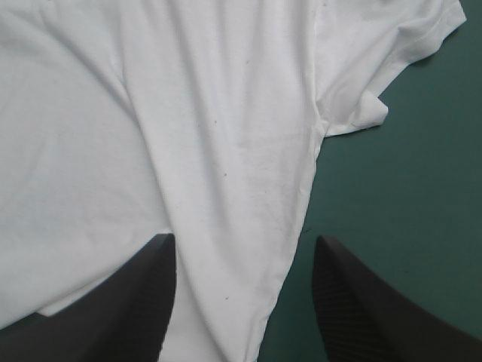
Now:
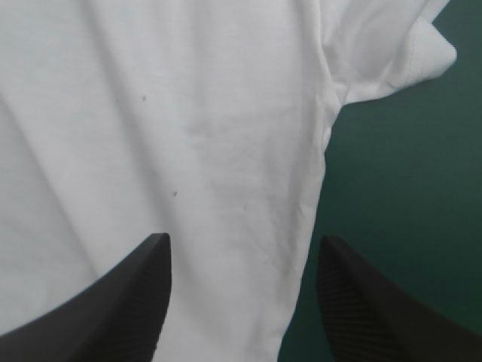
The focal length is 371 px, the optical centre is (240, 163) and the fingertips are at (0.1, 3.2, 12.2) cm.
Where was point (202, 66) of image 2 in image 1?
[249, 110]
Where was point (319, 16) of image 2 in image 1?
[314, 87]
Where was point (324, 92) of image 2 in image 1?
[315, 123]
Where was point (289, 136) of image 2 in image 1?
[295, 149]
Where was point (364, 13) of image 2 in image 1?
[337, 86]
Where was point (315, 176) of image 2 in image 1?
[309, 170]
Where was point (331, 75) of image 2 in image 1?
[320, 115]
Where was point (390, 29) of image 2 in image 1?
[351, 93]
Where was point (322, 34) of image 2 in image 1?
[316, 95]
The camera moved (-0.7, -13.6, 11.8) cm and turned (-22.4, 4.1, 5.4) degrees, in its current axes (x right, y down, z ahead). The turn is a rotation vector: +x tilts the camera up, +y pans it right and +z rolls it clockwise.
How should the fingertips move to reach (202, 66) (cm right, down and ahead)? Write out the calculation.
In image 1: (249, 110)
Lens distortion: small
Corrected for the turn = (249, 110) rotated by (22.4, -4.1, -5.4) degrees = (208, -55)
Shift in y = -55 - 66 = -121 px
Pixels from centre = -55 - 163 = -218 px
Depth = (focal length * move down - pixels from centre * move ahead) / shift = (371 * (-13.6) - (-218) * 11.8) / (-121) = (-5045.6 - (-2572.4)) / (-121) = -2473.2 / (-121) = 20.4 cm
Right of the camera = (x - centre x) * depth / focal length = (202 - 240) * 20.4 / 371 = -2.1 cm
Down from the camera = (y - centre y) * depth / focal length = (66 - 163) * 20.4 / 371 = -5.3 cm
From the fingertips = (right, down, depth) - fingertips = (-2.1, -5.3, 20.4) - (0.1, 3.2, 12.2) = (-2.2, -8.5, 8.2) cm
If I closed now, would that point be between the fingertips? no
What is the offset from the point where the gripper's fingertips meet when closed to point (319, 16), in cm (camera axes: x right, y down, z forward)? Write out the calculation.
In image 1: (314, 87)
Lens distortion: small
Corrected for the turn = (314, 87) rotated by (22.4, -4.1, -5.4) degrees = (281, -92)
Shift in y = -92 - 16 = -108 px
Pixels from centre = -92 - 163 = -255 px
Depth = (focal length * move down - pixels from centre * move ahead) / shift = (371 * (-13.6) - (-255) * 11.8) / (-108) = (-5045.6 - (-3009)) / (-108) = -2036.6 / (-108) = 18.9 cm
Right of the camera = (x - centre x) * depth / focal length = (319 - 240) * 18.9 / 371 = 4.0 cm
Down from the camera = (y - centre y) * depth / focal length = (16 - 163) * 18.9 / 371 = -7.5 cm
From the fingertips = (right, down, depth) - fingertips = (4.0, -7.5, 18.9) - (0.1, 3.2, 12.2) = (3.9, -10.7, 6.7) cm
If I closed now, would that point be between the fingertips? no
